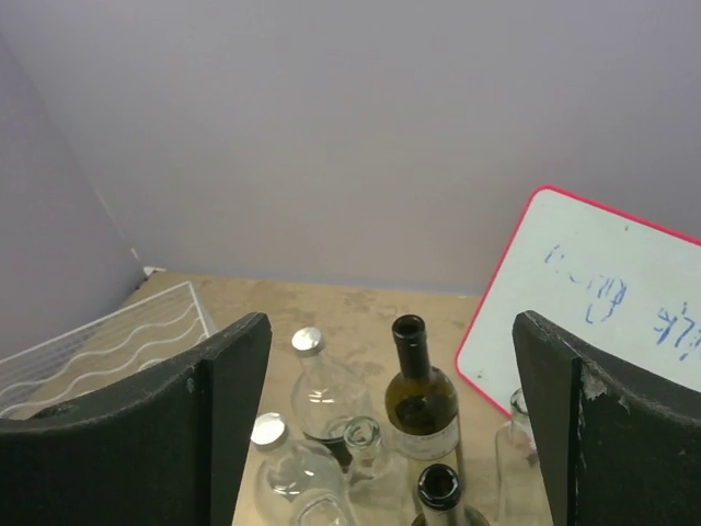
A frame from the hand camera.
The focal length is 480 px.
I need to know if the spot at pixel 192,210 is closer than 700 mm to the camera. True or false? False
Tell me how far into the scene the spot at pixel 200,455 sits, measured from the camera. 100 mm
Between the spot at pixel 538,57 and the spot at pixel 317,159, what's closest to the camera? The spot at pixel 538,57
Tell me how far into the scene the spot at pixel 468,107 sits, measured from the camera. 641 mm
